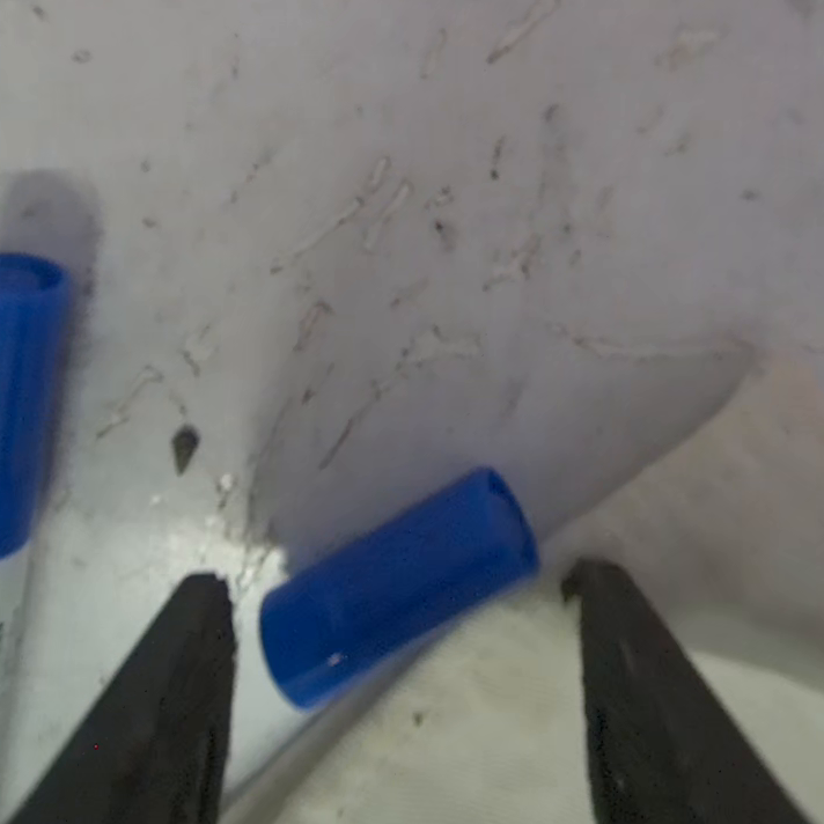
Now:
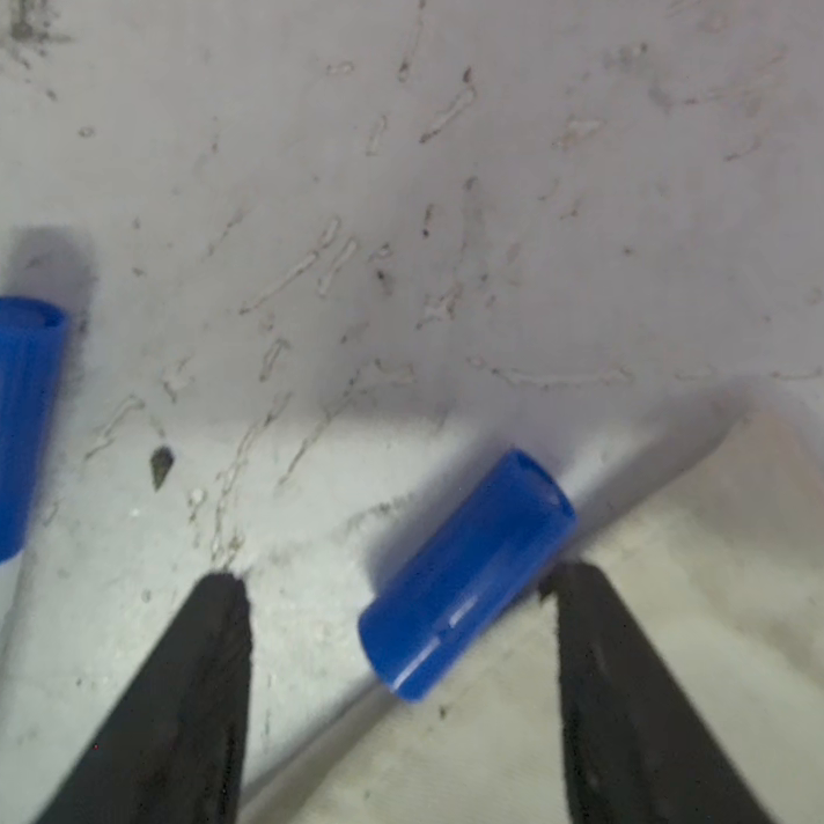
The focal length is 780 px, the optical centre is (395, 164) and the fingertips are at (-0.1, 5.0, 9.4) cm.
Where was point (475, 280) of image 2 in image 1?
[555, 231]
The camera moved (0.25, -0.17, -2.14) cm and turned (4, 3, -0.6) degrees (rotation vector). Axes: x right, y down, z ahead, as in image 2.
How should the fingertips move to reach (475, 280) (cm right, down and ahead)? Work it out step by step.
Match in image 1: (555, 231)
Lens distortion: small
Corrected for the turn = (555, 231) rotated by (-4, -3, 0.6) degrees = (513, 287)
Shift in x = 513 - 475 = 38 px
Pixels from centre = 513 - 395 = 118 px
Depth = (focal length * move right - pixels from centre * move ahead) / shift = (780 * 0.25 - 118 * (-2.14)) / 38 = (195 - (-252.52)) / 38 = 447.52 / 38 = 11.8 cm
Right of the camera: about 1.2 cm
Down from the camera: about 1.6 cm
Offset = (right, down, depth) - fingertips = (1.2, 1.6, 11.8) - (-0.1, 5.0, 9.4) = (1.3, -3.4, 2.4) cm
Between the fingers? no
